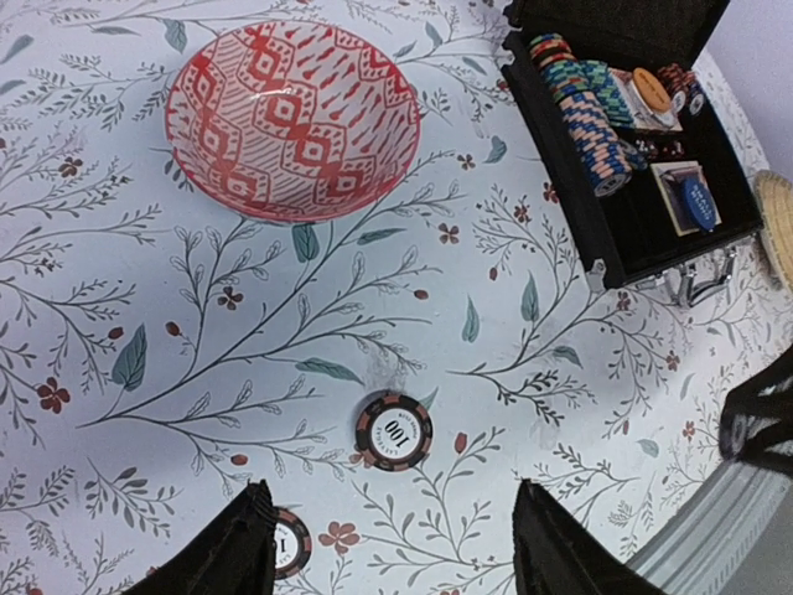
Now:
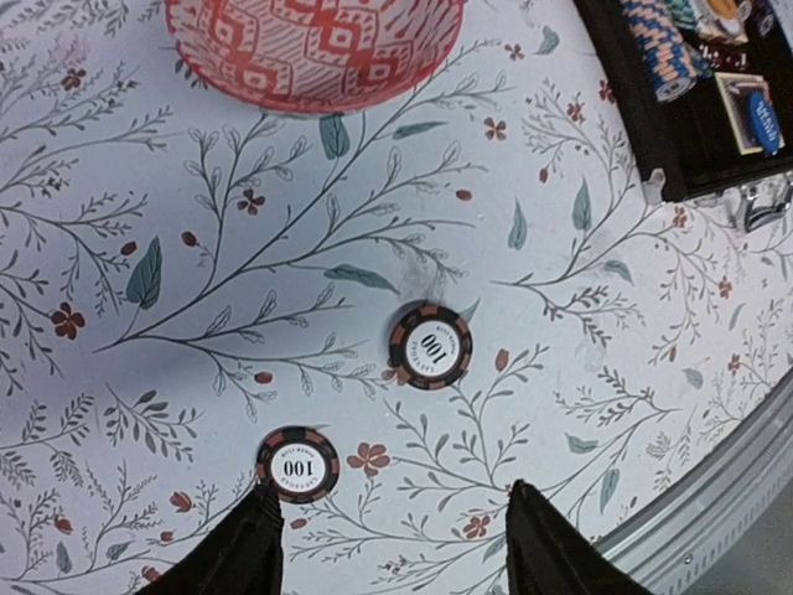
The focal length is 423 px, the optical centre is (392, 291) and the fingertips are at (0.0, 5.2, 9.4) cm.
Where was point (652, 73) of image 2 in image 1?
[590, 172]
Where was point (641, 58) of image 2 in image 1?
[580, 160]
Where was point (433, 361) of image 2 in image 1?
[397, 445]
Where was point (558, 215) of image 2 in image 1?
[507, 308]
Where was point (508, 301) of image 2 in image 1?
[464, 389]
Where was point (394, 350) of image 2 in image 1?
[360, 435]
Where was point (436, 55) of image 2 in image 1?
[396, 170]
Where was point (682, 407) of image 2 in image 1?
[640, 475]
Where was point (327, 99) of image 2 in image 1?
[300, 208]
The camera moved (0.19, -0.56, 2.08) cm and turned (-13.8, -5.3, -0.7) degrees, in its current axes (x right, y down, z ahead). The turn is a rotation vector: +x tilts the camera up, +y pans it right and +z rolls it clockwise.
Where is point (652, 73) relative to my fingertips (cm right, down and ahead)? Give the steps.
Same point in image 1: (590, 172)
Lens distortion: too large to triangulate
Depth ≈ 19.7 cm
Right of the camera ≈ 15.6 cm
Down from the camera ≈ -13.0 cm
Offset = (right, down, depth) − fingertips = (15.6, -13.0, 19.7) − (0.0, 5.2, 9.4) = (15.6, -18.2, 10.3) cm
If I closed now, would that point be between the fingertips? no
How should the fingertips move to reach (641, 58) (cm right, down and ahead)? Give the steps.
Same point in image 1: (580, 160)
Lens distortion: too large to triangulate
Depth ≈ 19.3 cm
Right of the camera ≈ 14.6 cm
Down from the camera ≈ -13.7 cm
Offset = (right, down, depth) − fingertips = (14.6, -13.7, 19.3) − (0.0, 5.2, 9.4) = (14.6, -18.9, 9.9) cm
If I closed now, would that point be between the fingertips? no
